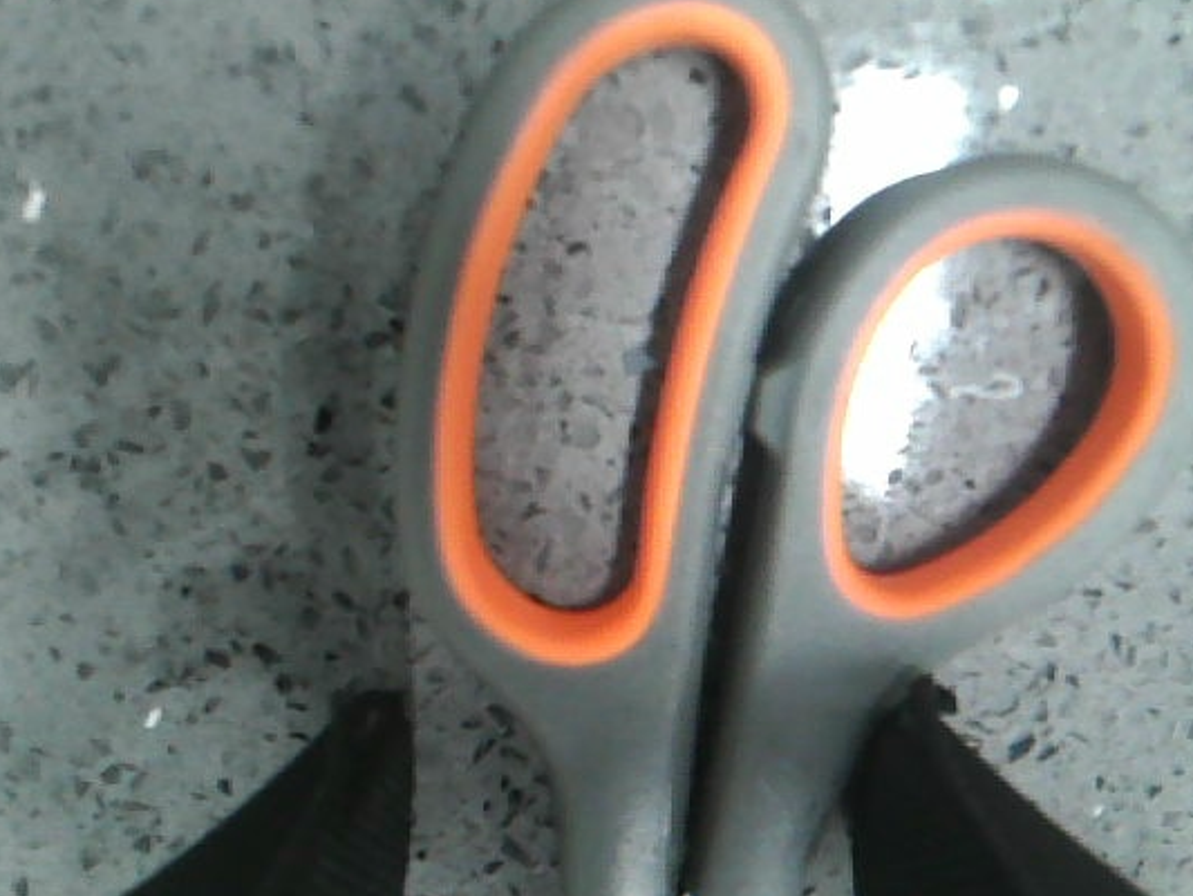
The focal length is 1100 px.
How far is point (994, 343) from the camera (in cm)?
12.1
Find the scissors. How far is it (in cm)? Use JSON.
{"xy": [683, 865], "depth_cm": 12.2}
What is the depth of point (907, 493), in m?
0.124
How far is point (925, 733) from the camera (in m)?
0.105
